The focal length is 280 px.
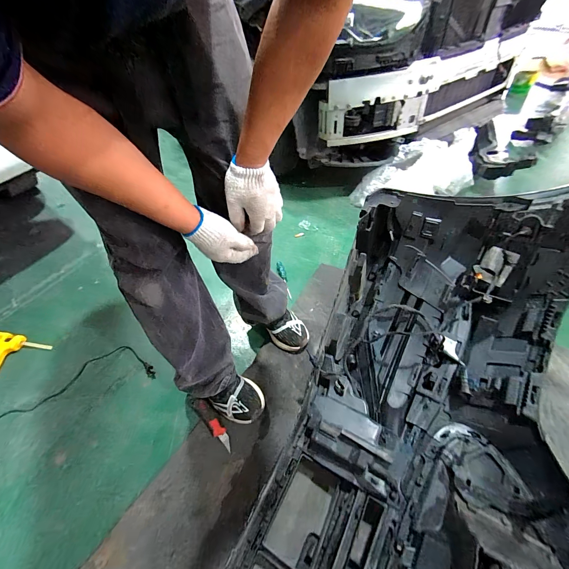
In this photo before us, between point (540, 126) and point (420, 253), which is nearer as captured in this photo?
point (420, 253)

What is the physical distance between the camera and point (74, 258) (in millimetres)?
1226

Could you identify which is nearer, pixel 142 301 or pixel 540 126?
pixel 142 301

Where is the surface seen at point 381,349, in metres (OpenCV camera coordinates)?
(0.232, 0.156, 0.659)

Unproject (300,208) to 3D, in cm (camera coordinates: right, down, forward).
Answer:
(7.6, -36.2, 130.9)

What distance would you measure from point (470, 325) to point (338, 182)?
1024mm

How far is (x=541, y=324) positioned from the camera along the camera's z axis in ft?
1.86

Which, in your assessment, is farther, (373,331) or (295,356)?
(295,356)

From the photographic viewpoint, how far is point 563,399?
29.01 inches

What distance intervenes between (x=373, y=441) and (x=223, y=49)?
2.475ft

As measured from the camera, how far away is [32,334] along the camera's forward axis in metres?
0.96

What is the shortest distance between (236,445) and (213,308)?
1.136 ft

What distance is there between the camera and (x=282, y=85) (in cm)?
38.8

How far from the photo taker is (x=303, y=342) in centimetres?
81.6

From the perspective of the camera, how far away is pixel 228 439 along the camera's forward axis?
69.3 centimetres

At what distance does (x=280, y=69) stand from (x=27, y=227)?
1770mm

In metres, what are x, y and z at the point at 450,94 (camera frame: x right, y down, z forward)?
(0.791, -0.906, 1.319)

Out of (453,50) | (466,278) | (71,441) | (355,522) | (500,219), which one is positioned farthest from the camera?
(453,50)

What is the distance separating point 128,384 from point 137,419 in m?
0.12

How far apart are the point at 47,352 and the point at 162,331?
60.3cm

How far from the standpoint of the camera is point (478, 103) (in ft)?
4.91

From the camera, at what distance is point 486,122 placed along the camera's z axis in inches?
59.59

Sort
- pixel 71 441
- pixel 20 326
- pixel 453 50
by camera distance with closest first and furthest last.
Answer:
pixel 71 441
pixel 20 326
pixel 453 50
